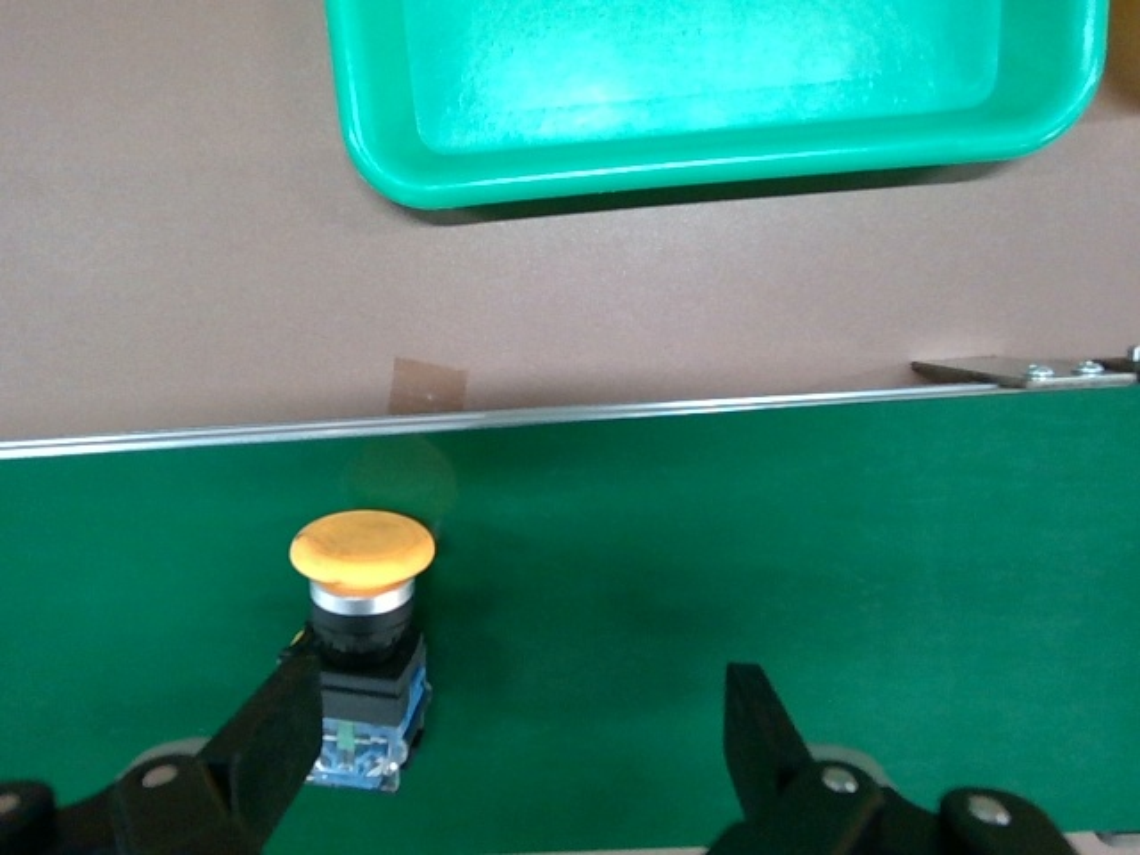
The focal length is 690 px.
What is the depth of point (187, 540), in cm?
21.2
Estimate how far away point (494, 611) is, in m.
0.21
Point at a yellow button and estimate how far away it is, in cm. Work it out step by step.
Location: (358, 553)
Opposite edges: (291, 553), (433, 553)
Size in pixels = 433 − 291 = 142 px
Actual size ≈ 3.8 cm
Distance from the camera = focal length × actual size ÷ size in pixels = 690 × 3.8 ÷ 142 = 18.5 cm
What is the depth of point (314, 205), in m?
0.26
